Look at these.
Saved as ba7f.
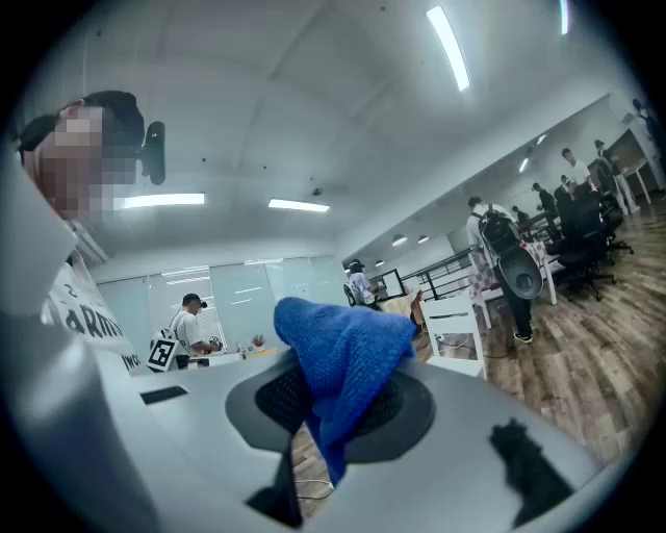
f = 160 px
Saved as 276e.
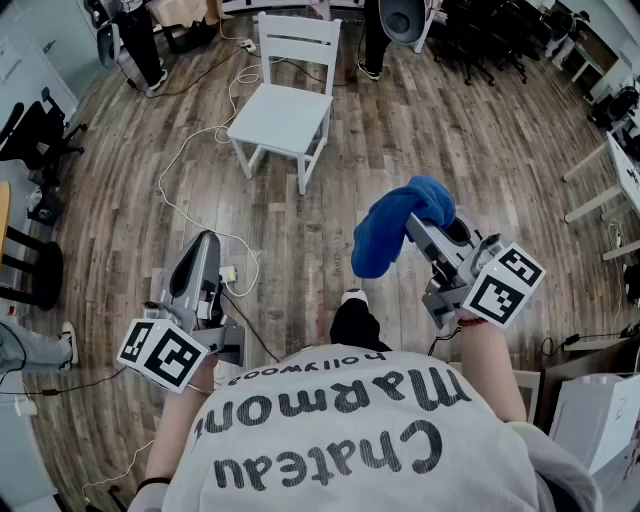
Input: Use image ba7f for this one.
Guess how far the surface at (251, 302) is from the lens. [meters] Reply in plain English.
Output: Estimated at 2.68 metres.
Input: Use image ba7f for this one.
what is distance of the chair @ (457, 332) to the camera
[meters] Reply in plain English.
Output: Looks like 0.78 metres.
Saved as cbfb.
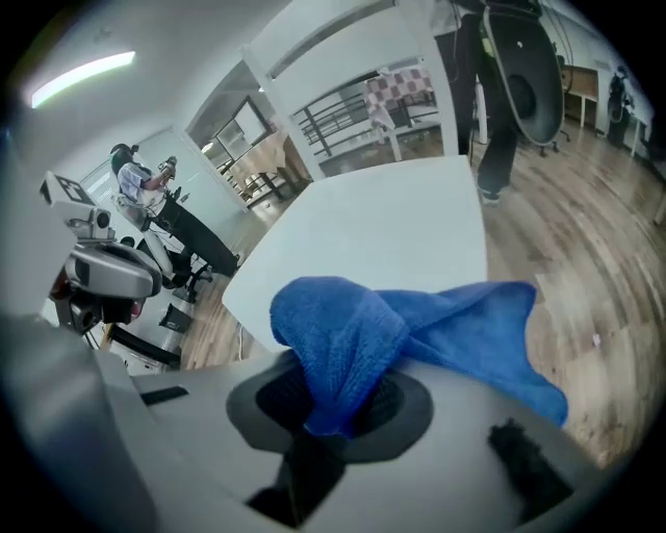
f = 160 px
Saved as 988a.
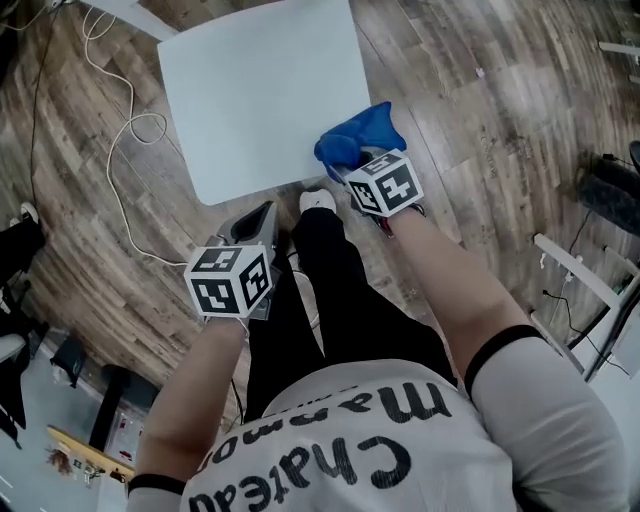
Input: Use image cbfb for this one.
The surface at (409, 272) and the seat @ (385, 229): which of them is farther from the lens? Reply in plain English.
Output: The seat @ (385, 229) sits farther back.
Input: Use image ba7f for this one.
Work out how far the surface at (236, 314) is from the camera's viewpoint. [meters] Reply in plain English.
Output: That's 2.45 metres.
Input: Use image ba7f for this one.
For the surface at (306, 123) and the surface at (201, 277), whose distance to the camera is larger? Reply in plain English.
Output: The surface at (201, 277) is further away.
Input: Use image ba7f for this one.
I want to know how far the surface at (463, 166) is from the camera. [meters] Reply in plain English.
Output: Roughly 2.13 metres from the viewpoint.
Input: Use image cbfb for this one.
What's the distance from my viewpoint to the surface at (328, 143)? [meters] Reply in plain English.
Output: Close to 2.13 metres.
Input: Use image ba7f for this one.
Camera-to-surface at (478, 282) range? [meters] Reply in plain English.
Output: Roughly 1.49 metres from the viewpoint.
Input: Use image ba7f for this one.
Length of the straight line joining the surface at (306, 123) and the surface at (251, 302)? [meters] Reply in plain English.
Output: Close to 3.28 metres.
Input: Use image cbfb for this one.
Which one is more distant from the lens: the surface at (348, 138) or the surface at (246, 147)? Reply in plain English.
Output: That would be the surface at (348, 138).
